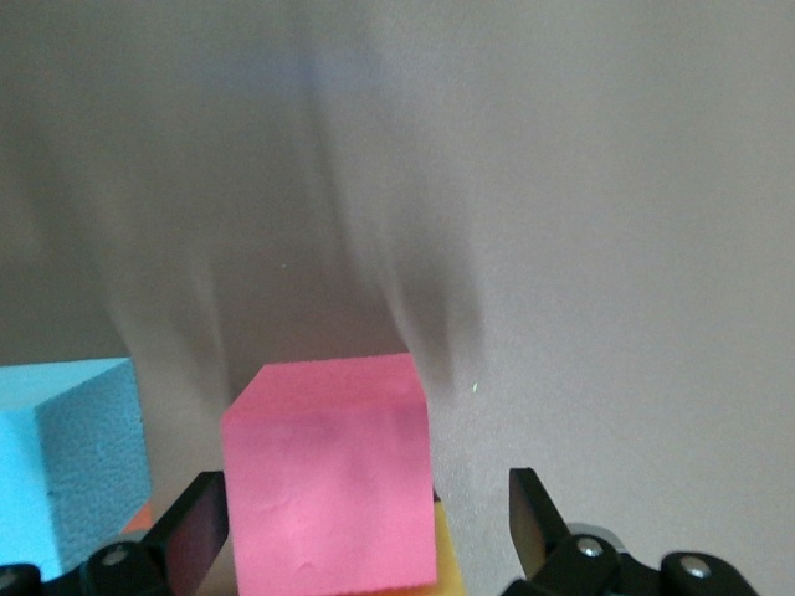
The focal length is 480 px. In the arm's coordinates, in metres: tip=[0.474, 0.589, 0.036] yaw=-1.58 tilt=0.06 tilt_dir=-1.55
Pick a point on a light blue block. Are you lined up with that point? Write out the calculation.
Light blue block: at (76, 483)
Going straight down, the gripper lands at: (368, 474)
Error right in the image ~ -0.091 m
Error up in the image ~ 0.005 m
Image right, in the arm's axes = (cos(yaw), sin(yaw)) = (cos(-1.58), sin(-1.58)) = (-0.009, -1.000)
Image up, in the arm's axes = (-sin(yaw), cos(yaw)) = (1.000, -0.009)
Move = error right * image right + error up * image up = -0.091 * (-0.009, -1.000) + 0.005 * (1.000, -0.009) = (0.006, 0.091) m
Goal = tip + move = (0.474, 0.589) + (0.006, 0.091) = (0.480, 0.680) m
Length of the move = sqrt(0.006**2 + 0.091**2) = 0.091 m
Lined up (within 0.02 m)? 0.091 >= 0.02, so no
